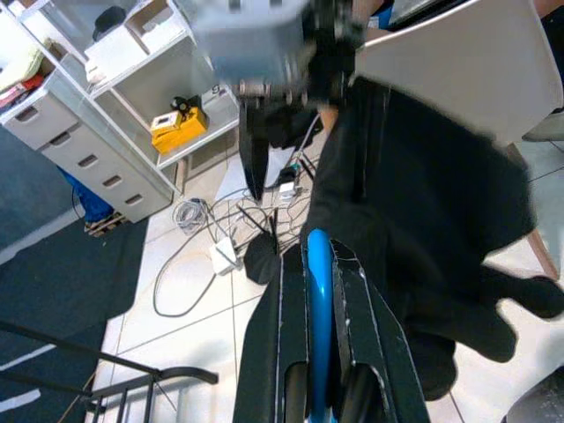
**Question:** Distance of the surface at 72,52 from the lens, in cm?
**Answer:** 152.0 centimetres.

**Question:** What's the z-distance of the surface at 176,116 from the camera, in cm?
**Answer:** 161.5 centimetres.

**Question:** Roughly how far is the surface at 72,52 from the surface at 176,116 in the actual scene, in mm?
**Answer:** 497 millimetres.

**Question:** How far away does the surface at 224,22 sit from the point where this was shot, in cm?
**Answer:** 13.2 centimetres.

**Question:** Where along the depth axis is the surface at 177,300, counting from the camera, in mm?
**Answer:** 1313 millimetres.

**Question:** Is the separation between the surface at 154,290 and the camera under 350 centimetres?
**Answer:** Yes.

